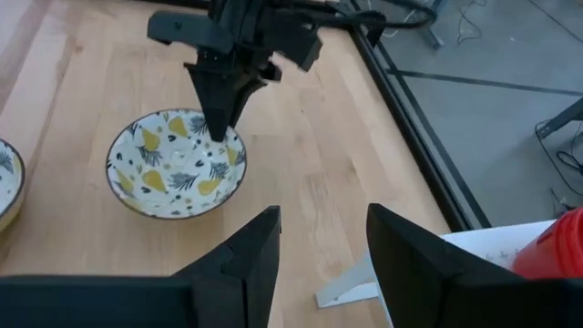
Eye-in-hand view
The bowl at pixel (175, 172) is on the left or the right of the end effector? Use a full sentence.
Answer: From the hand's current position, the bowl at pixel (175, 172) is to the left.
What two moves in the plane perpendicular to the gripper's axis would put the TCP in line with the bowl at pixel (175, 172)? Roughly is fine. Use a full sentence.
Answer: In the end effector's frame, pointing the fingers straight at the bowl at pixel (175, 172) calls for a shift of 13 centimeters left and 5 centimeters down.
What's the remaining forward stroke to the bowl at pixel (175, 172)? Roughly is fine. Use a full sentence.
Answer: The approach depth from the fingertips to the bowl at pixel (175, 172) is about 17 centimeters.
